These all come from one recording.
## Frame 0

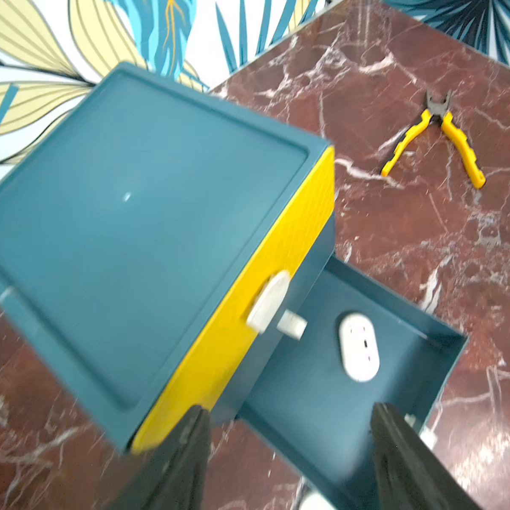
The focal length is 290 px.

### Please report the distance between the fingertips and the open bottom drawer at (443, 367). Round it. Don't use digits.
twenty-five centimetres

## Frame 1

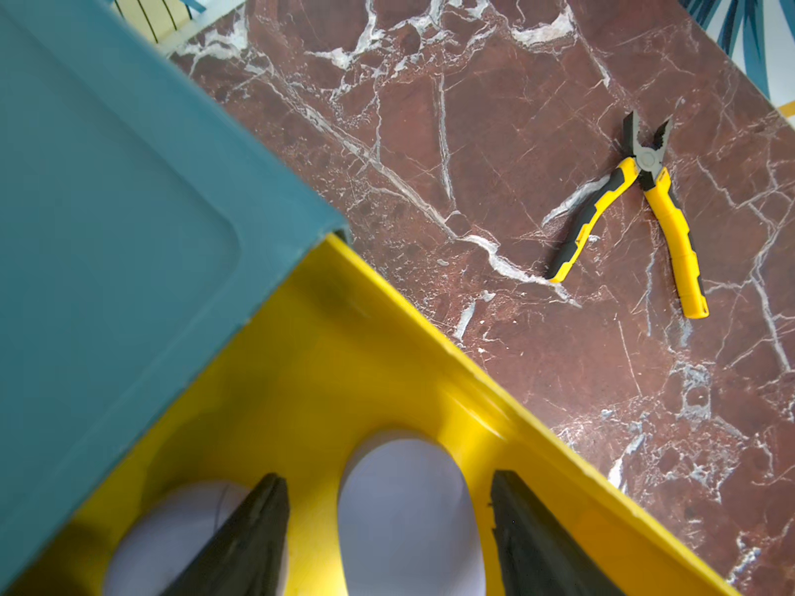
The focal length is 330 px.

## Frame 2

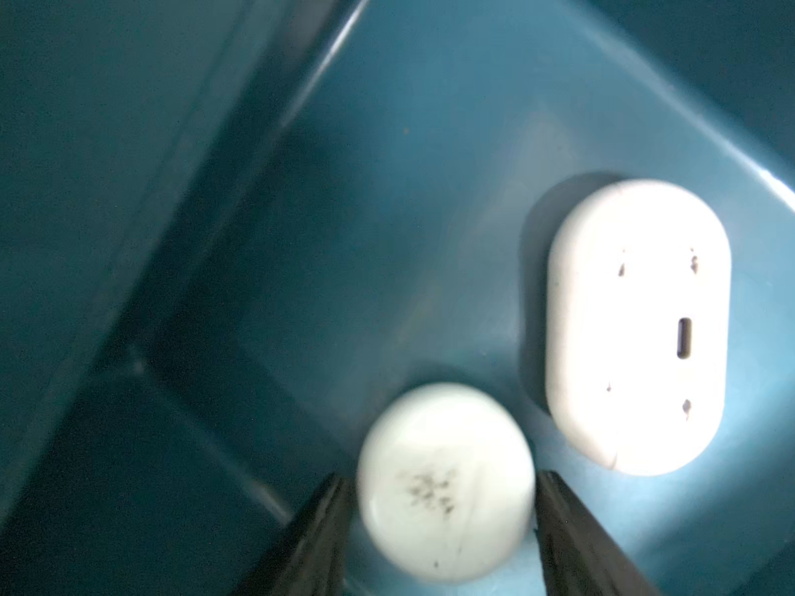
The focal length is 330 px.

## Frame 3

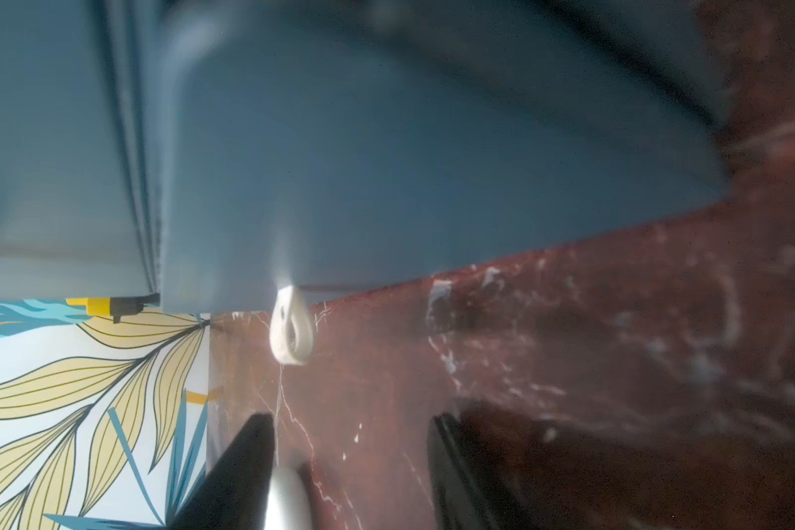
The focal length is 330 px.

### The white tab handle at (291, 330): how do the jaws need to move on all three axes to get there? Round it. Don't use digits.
two centimetres left / two centimetres up / one centimetre forward

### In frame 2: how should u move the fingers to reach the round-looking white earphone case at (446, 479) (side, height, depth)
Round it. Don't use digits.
zero centimetres right / one centimetre up / one centimetre back

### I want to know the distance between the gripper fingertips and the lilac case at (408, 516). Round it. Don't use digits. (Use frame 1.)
one centimetre

